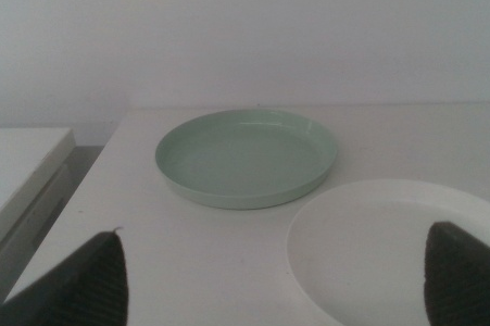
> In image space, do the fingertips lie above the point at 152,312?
Yes
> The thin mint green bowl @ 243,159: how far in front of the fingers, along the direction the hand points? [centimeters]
39.0 cm
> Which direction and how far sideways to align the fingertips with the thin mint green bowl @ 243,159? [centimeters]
Left 2.0 cm
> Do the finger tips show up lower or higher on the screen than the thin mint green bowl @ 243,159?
Lower
